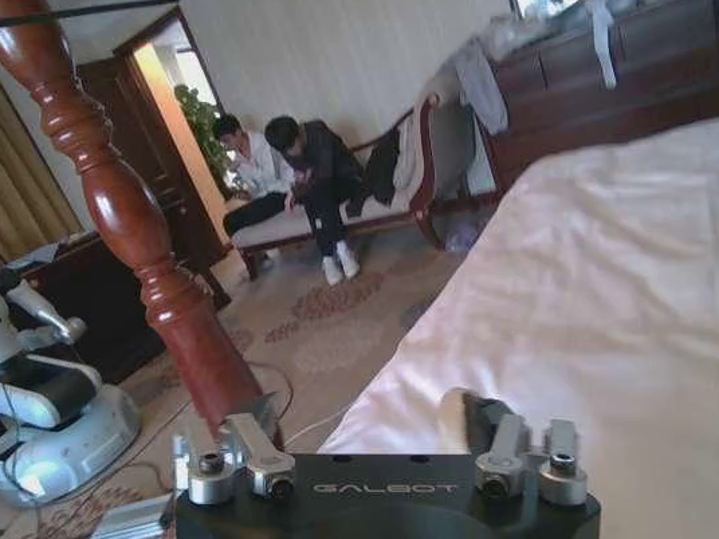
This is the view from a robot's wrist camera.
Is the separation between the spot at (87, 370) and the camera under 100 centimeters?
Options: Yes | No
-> No
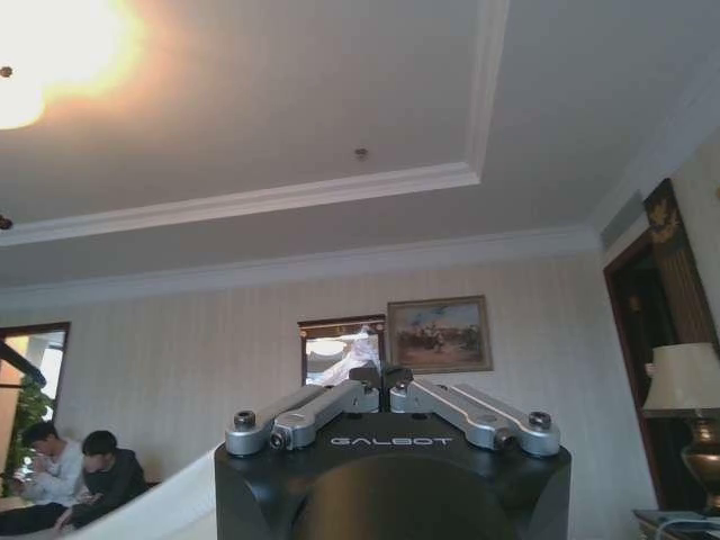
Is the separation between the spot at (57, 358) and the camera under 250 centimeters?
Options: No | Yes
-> No
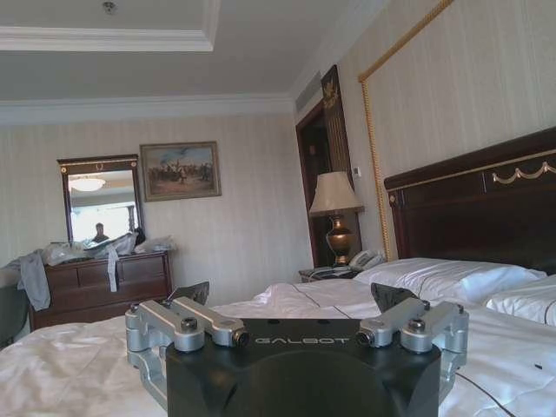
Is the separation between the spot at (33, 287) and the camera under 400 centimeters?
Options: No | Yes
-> Yes
